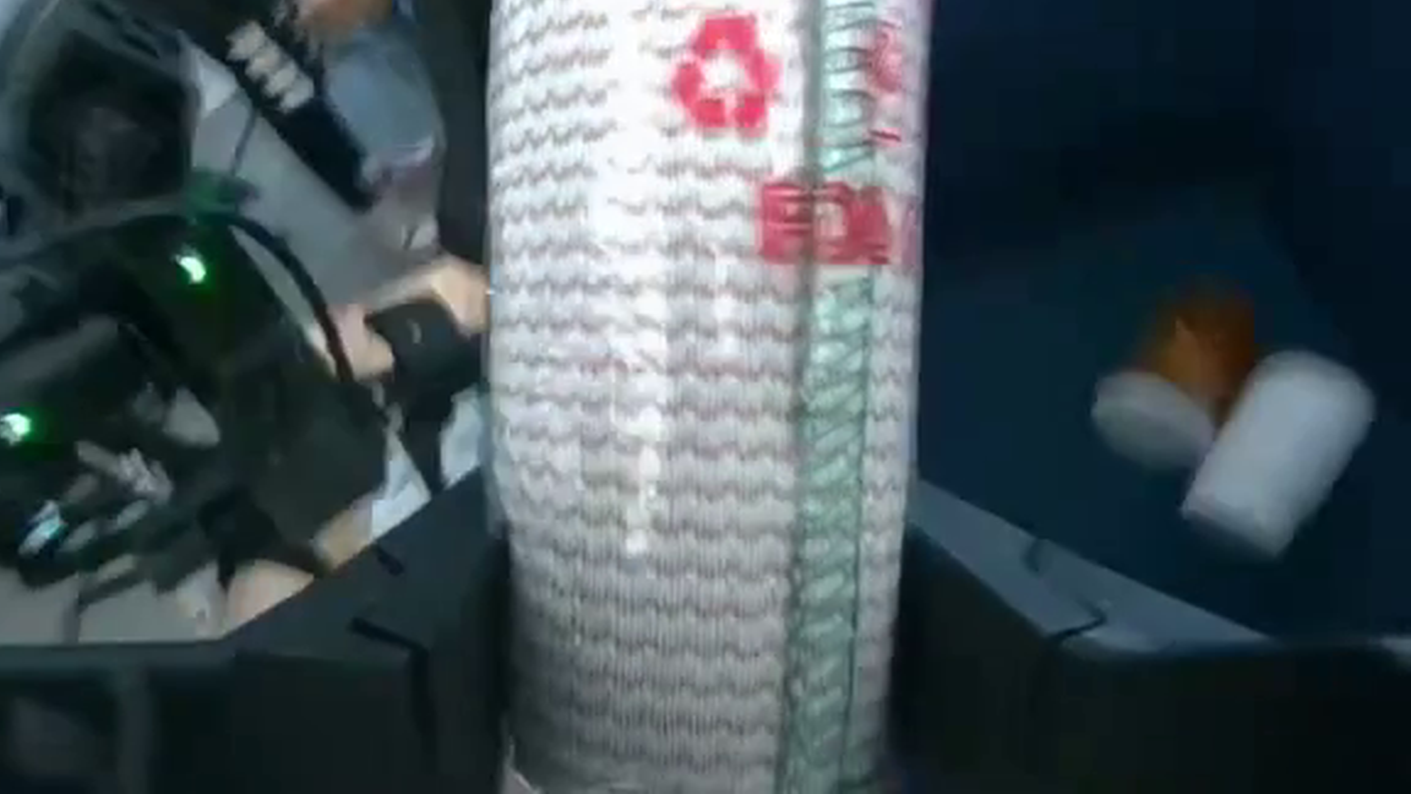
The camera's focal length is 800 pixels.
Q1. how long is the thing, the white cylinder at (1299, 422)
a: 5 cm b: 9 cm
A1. b

